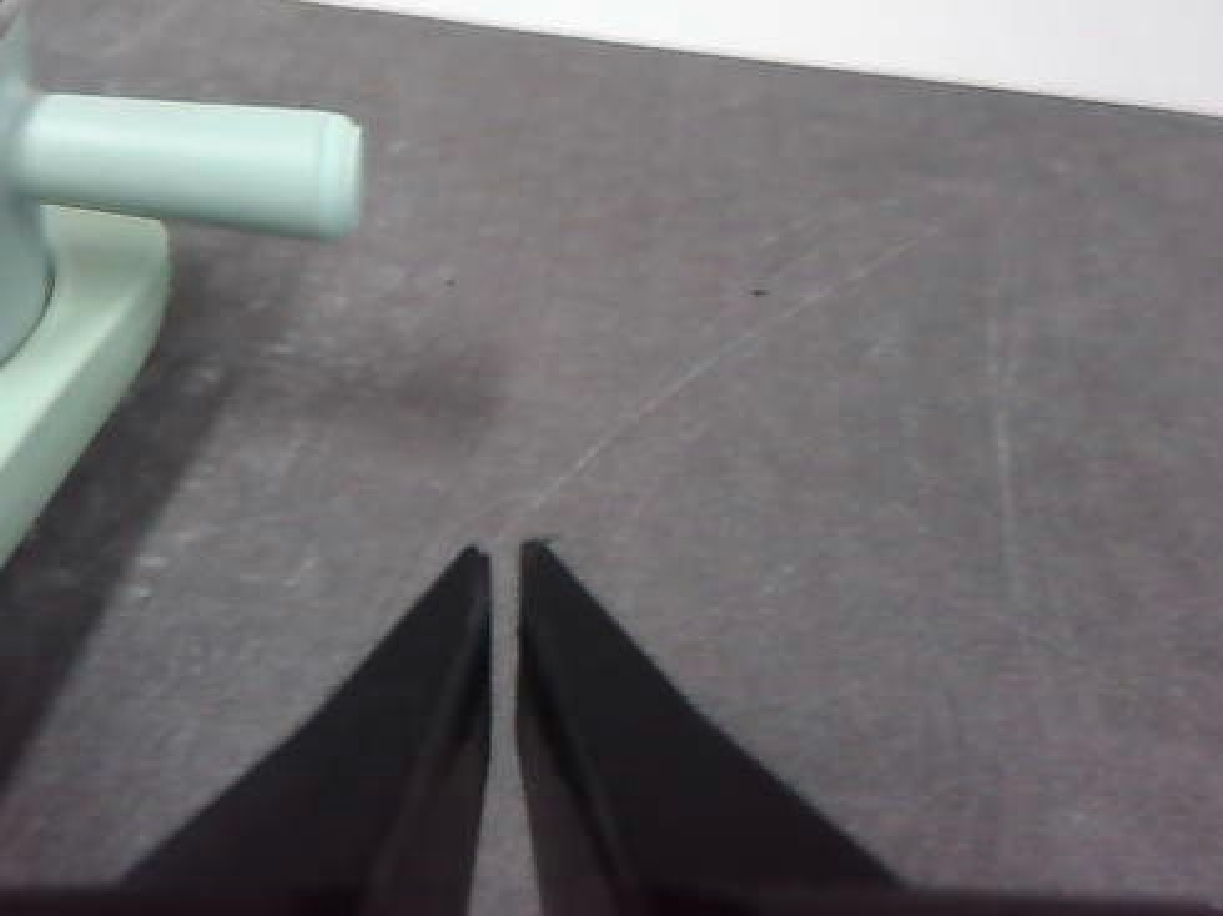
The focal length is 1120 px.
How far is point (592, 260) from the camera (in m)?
0.476
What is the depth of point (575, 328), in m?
0.428
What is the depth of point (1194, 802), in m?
0.274
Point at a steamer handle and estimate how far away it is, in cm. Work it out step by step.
Pixel: (193, 168)
Edge pixels: (14, 147), (365, 179)
Apparent size = sqrt((365 - 14)**2 + (179 - 147)**2) = 352 px
Actual size ~ 8.1 cm
Distance from the camera = focal length * actual size / apparent size = 1120 * 8.1 / 352 = 25.8 cm
